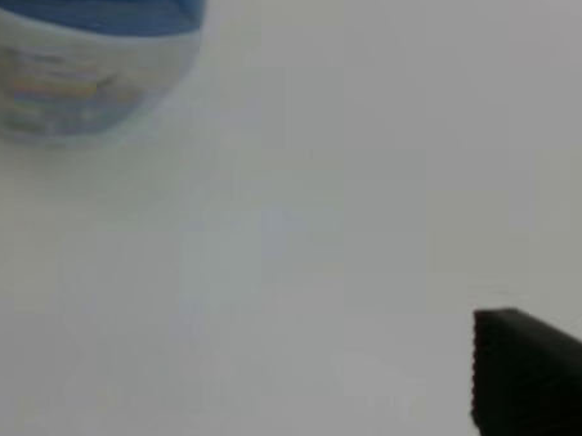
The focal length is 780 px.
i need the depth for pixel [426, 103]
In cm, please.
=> Around 32.6 centimetres.
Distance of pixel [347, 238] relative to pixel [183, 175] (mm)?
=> Around 69 millimetres.
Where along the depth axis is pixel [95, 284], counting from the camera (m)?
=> The camera is 0.284 metres from pixel [95, 284].
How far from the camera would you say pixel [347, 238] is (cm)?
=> 31.2 centimetres, roughly.
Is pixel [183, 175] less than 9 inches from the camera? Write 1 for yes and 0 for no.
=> 0
